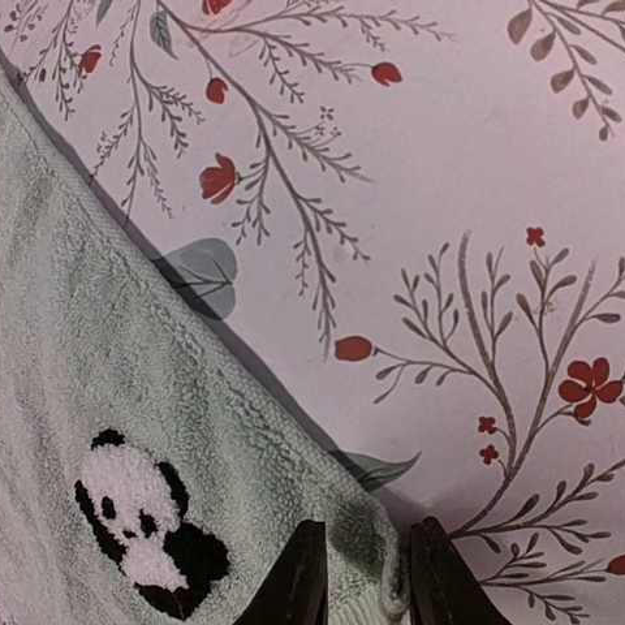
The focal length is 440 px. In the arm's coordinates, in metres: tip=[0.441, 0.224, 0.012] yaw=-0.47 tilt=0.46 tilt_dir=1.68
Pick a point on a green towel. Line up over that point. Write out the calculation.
Green towel: at (129, 482)
Where the gripper would land: (369, 533)
Gap right in the image: about -0.073 m
Gap up in the image: about 0.002 m
Image right, in the arm's axes = (cos(yaw), sin(yaw)) = (cos(-0.47), sin(-0.47)) = (0.892, -0.453)
Image up, in the arm's axes = (-sin(yaw), cos(yaw)) = (0.453, 0.892)
Move = gap right * image right + gap up * image up = -0.073 * (0.892, -0.453) + 0.002 * (0.453, 0.892) = (-0.064, 0.035) m
New position = tip + move = (0.441, 0.224) + (-0.064, 0.035) = (0.377, 0.259) m
Length of the move = sqrt((-0.064)^2 + 0.035^2) = 0.073 m
Already lined up (within 0.02 m)? 0.073 >= 0.02, so no
